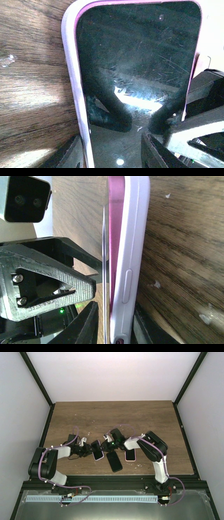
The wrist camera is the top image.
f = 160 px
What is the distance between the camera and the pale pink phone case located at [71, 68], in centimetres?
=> The pale pink phone case located at [71, 68] sits about 7.4 centimetres away.
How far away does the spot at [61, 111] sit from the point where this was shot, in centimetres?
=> Its depth is about 8.2 centimetres.
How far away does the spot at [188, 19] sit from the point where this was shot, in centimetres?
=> Looks like 9.7 centimetres.
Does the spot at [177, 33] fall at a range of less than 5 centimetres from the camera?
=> no
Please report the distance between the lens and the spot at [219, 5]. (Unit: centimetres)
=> The spot at [219, 5] sits about 31.3 centimetres away.
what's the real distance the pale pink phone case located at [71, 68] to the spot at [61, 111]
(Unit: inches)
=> Around 0.9 inches, point to point.
